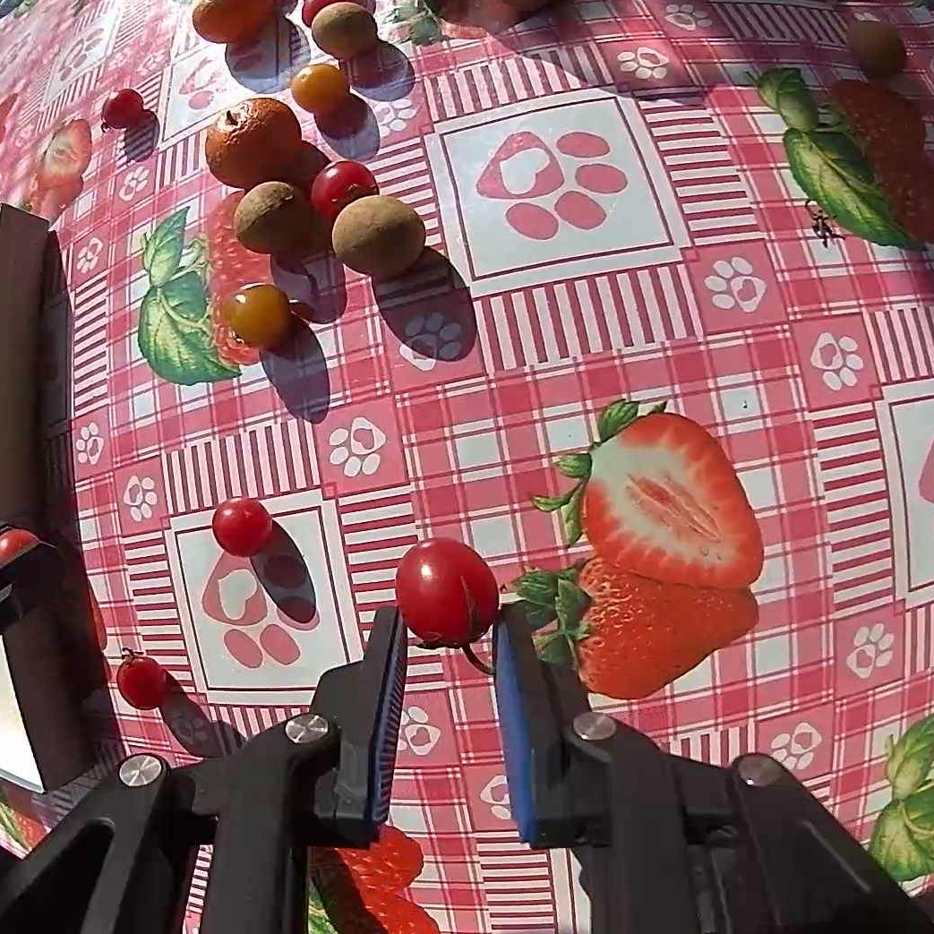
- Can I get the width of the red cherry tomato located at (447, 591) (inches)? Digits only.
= 0.9
